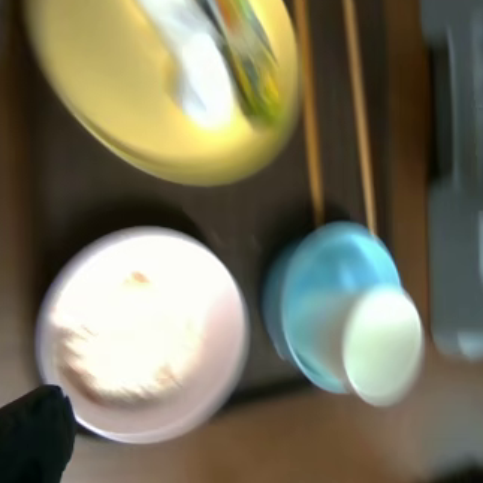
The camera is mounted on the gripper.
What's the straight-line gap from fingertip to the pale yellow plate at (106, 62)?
Around 28.3cm, I'd say.
